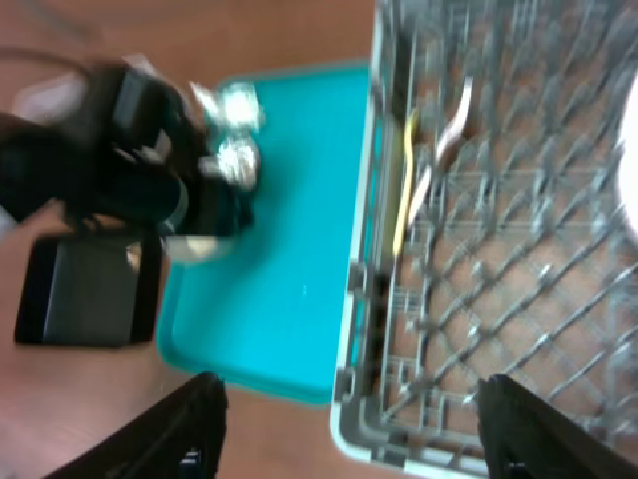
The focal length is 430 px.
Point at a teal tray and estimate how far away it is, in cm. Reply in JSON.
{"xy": [253, 304], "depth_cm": 55.1}
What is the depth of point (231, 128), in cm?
61.6
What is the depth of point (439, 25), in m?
0.492
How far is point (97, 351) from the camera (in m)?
0.653
